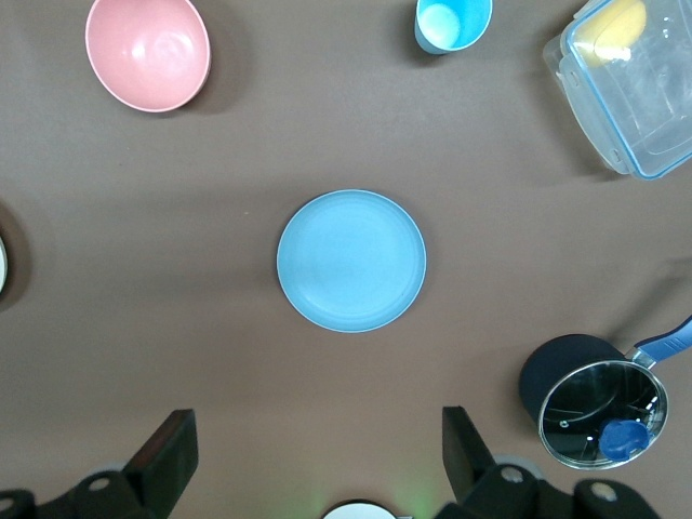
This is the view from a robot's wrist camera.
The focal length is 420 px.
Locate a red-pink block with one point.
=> There isn't a red-pink block in this view.
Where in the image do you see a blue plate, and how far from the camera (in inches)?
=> (x=351, y=262), 22.8 inches
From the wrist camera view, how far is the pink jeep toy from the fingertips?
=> I don't see any pink jeep toy in this image.
